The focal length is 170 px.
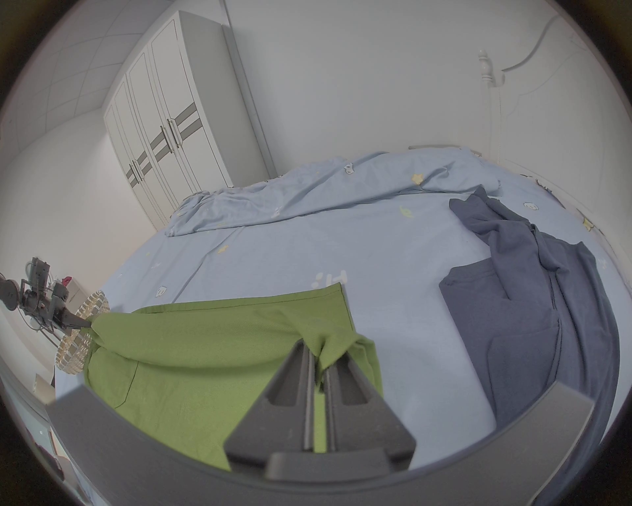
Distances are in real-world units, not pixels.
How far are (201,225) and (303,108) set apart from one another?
1.153 m

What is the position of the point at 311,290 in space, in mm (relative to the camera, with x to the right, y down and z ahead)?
(-5, 51, 227)

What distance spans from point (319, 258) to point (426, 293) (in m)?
0.167

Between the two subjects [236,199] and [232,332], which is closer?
[232,332]

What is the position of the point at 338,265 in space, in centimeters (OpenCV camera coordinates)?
(3.6, 1.9, 25.7)

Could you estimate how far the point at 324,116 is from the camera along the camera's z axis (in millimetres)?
1067

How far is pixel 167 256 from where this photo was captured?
1.579 feet

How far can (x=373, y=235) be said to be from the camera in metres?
0.297

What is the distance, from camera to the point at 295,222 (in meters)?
0.413

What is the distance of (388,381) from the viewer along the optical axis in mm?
122

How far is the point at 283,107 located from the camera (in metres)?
1.070

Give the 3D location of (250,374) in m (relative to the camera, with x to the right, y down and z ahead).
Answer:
(-0.065, 0.122, 0.143)

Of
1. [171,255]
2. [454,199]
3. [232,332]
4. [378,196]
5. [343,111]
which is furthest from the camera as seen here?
[343,111]

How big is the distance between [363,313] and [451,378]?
11.3 centimetres

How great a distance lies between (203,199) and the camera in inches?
32.63

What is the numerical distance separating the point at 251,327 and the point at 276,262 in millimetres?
138

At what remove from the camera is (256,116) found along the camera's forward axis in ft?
3.741

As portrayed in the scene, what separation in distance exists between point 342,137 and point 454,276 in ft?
4.372

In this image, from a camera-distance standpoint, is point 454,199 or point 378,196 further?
point 378,196

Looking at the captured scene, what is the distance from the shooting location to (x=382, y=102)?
907 millimetres

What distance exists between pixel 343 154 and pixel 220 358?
1.443 meters

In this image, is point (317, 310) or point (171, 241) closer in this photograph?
point (317, 310)

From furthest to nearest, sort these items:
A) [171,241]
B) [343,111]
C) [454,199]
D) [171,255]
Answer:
[343,111] > [171,241] > [171,255] > [454,199]
